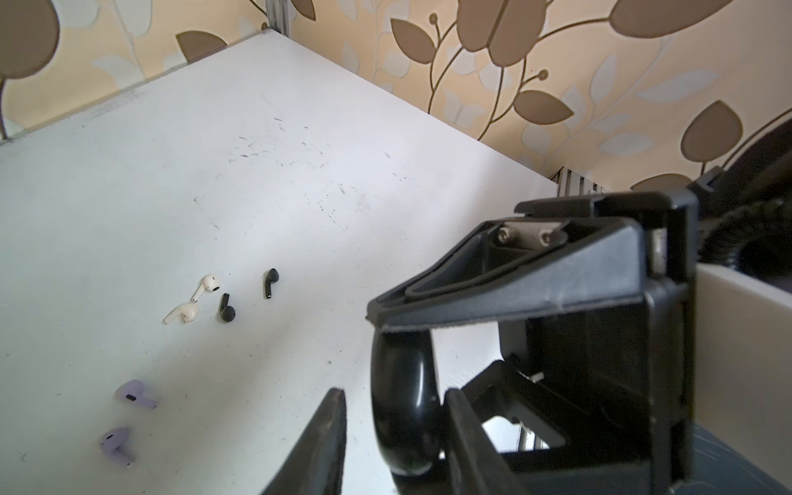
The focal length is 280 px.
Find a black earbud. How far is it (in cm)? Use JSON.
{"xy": [227, 310], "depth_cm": 29.5}
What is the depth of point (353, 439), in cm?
27.0
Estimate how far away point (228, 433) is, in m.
0.251
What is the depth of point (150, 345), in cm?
27.2
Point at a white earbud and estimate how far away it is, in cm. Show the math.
Pixel: (188, 310)
Endpoints: (163, 320), (198, 309)
Apparent size = sqrt((198 - 163)^2 + (320 - 309)^2) = 37 px
True size ≈ 3.6 cm
Depth = focal length * true size / apparent size = 280 * 3.6 / 37 = 27.2 cm
